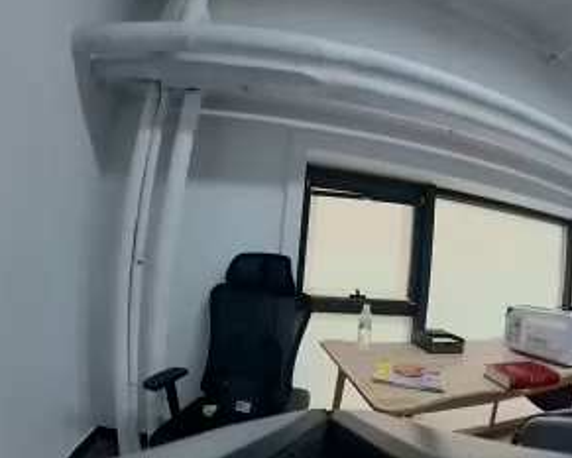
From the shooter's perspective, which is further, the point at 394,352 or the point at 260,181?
the point at 260,181

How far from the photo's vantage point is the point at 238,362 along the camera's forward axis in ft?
4.341

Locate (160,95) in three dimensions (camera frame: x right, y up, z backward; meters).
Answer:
(-0.634, 0.672, -1.422)

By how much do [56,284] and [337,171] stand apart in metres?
1.706

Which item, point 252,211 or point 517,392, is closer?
point 517,392

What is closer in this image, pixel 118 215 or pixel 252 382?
pixel 252 382

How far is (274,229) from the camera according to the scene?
161.6 cm

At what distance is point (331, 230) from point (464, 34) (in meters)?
1.739

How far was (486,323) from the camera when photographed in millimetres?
1962

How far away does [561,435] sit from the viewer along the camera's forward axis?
9.0cm

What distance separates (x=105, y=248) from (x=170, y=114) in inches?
30.89

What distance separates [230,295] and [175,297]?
12.62 inches

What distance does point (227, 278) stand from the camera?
145.4 centimetres

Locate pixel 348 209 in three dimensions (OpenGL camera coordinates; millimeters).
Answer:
(420, 137, -1974)

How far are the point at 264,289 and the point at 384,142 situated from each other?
3.650 feet

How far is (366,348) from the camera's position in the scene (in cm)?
135.4

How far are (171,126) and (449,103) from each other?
141.8 centimetres

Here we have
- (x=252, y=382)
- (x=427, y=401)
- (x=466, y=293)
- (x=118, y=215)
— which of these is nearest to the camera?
(x=427, y=401)

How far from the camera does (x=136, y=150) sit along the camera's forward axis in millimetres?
1374

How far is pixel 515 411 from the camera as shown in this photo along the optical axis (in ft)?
5.113

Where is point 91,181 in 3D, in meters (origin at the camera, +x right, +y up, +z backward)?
(-1.016, 0.262, -1.454)

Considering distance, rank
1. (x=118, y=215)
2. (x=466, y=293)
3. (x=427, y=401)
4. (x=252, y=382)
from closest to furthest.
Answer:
(x=427, y=401)
(x=252, y=382)
(x=118, y=215)
(x=466, y=293)

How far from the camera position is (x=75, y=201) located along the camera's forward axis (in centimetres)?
133.8
